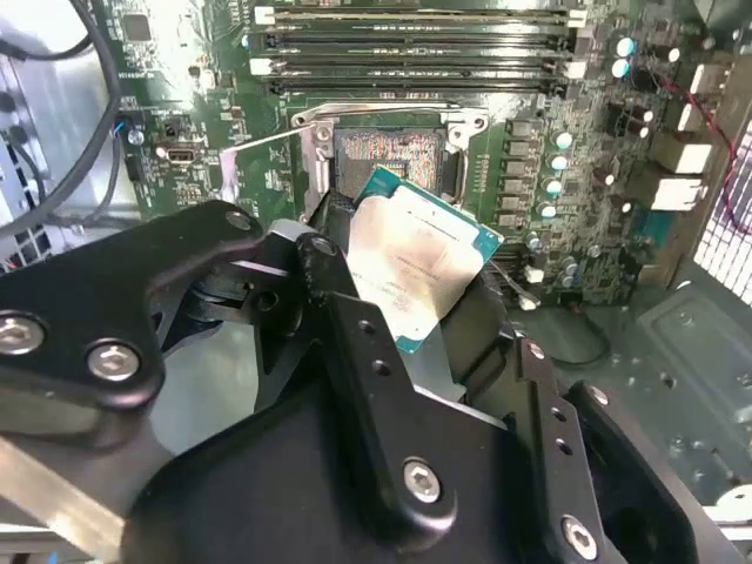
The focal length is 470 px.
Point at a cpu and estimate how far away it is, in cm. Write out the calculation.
Pixel: (411, 260)
Edge pixels: (351, 217), (458, 297)
Apparent size = sqrt((458 - 351)**2 + (297 - 217)**2) = 134 px
Real size ~ 4.4 cm
Distance = focal length * real size / apparent size = 470 * 4.4 / 134 = 15.4 cm
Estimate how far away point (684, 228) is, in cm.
25.6
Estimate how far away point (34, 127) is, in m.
0.257
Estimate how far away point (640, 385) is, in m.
0.247
